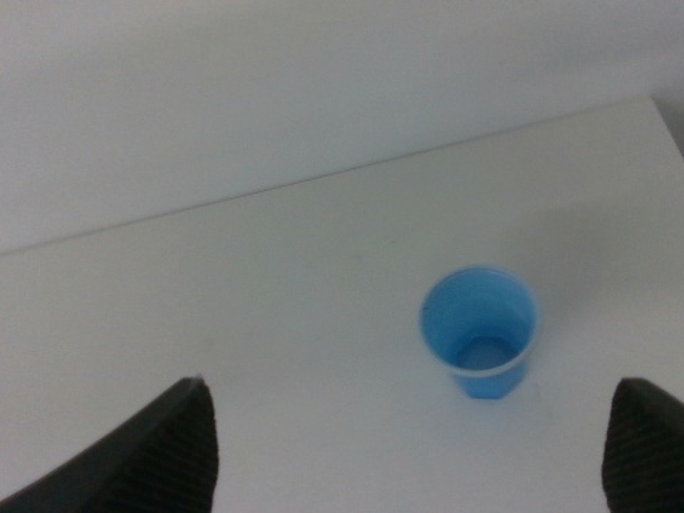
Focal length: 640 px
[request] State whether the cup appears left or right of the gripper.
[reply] right
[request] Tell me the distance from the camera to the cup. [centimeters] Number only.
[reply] 43.7
